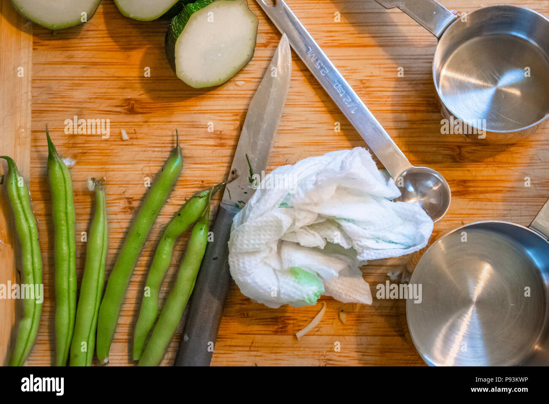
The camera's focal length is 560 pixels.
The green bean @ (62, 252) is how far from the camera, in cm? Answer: 27.0
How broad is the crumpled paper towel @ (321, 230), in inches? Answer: 2.6
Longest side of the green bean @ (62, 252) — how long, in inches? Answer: 4.5
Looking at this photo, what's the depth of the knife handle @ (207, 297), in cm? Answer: 26.8
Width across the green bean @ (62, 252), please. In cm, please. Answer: 1.0
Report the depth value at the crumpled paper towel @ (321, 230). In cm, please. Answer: 25.6
